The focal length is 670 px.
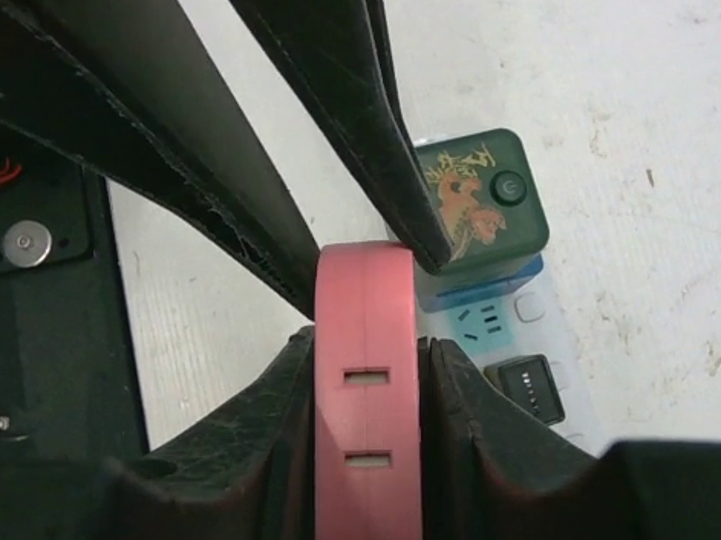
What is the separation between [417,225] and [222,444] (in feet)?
0.163

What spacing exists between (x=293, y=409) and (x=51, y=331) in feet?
1.173

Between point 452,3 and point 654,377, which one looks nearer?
point 654,377

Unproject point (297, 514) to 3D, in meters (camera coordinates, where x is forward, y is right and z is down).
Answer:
(0.093, -0.009, 0.034)

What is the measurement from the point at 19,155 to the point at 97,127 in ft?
1.251

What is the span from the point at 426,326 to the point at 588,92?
20.1 centimetres

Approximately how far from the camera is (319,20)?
0.273 feet

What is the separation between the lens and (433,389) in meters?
0.116

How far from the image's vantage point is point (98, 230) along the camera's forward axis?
0.422 meters

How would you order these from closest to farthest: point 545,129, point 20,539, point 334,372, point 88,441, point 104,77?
point 20,539 < point 104,77 < point 334,372 < point 88,441 < point 545,129

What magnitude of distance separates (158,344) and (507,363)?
0.695 feet

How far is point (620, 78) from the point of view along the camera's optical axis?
0.445 m

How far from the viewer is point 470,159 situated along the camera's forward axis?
27.7cm

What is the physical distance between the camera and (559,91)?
0.443 meters

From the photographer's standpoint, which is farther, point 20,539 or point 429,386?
point 429,386

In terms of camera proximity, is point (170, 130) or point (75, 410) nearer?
point (170, 130)

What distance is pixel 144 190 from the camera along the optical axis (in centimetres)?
9.8

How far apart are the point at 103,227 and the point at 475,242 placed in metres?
0.259

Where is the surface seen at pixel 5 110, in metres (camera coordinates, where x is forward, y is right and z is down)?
(0.082, -0.043, -0.019)

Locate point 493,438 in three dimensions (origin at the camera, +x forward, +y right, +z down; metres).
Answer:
(0.084, 0.017, 0.021)

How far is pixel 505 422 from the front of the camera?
0.091 m

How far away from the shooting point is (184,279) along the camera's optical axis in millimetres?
418

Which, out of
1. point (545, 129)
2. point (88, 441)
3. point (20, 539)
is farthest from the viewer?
point (545, 129)
